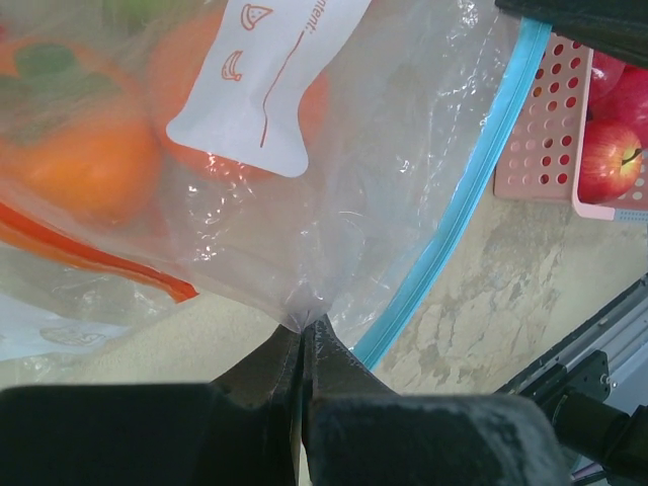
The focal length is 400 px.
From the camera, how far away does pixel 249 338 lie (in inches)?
10.93

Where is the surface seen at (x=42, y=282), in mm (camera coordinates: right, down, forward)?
(-157, 20, 212)

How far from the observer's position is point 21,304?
20.8 cm

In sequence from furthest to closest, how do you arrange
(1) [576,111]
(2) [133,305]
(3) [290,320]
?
(1) [576,111] > (2) [133,305] > (3) [290,320]

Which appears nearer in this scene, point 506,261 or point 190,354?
point 190,354

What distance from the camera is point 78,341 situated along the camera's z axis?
0.225 metres

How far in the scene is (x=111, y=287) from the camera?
0.745 ft

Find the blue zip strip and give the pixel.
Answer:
[466, 203]

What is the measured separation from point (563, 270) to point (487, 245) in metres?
0.139

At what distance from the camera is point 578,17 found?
161 mm

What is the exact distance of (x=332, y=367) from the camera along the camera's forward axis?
87 millimetres

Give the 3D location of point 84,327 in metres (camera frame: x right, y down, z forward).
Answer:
(-0.141, 0.047, 0.225)

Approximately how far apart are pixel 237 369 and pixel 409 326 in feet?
0.922

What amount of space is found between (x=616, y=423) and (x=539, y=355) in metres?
0.093

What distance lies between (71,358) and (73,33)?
178 millimetres

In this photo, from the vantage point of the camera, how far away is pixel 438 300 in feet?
1.190

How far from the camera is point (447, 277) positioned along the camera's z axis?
1.193 feet

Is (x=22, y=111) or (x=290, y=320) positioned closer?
(x=290, y=320)
